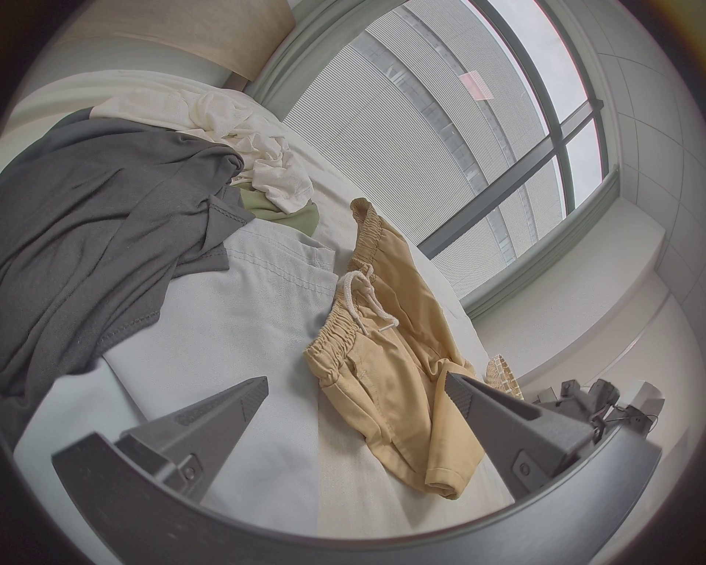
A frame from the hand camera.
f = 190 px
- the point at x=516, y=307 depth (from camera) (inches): 62.8
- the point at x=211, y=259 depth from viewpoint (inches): 4.2
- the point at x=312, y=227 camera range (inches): 11.4
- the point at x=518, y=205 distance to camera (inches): 47.1
